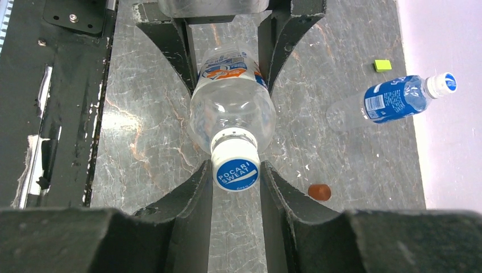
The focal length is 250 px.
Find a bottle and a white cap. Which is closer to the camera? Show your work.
Bottle: pixel (397, 99), depth ≈ 36.6 cm
White cap: pixel (235, 158), depth ≈ 13.6 cm
Compare the depths: 13.6 < 36.6
Answer: white cap
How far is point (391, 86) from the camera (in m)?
0.376
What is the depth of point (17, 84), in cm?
30.5
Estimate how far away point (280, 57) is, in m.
0.182
